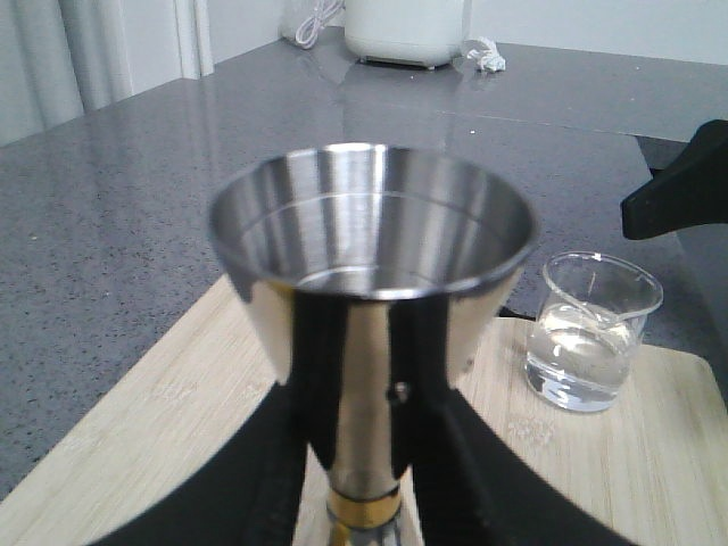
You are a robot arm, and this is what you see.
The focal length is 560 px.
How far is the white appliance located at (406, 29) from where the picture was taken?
roughly 36.6 inches
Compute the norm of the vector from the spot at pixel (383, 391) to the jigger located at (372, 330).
roughly 0.6 inches
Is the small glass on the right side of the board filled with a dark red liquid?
No, its contents are clear.
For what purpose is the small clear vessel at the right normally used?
Holding small amounts of liquid.
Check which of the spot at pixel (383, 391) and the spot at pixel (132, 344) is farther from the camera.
the spot at pixel (132, 344)
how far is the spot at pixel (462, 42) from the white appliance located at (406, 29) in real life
roughly 5.0 inches
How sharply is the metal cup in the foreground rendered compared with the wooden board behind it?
The metal cup appears softer and blurrier than the board behind it.
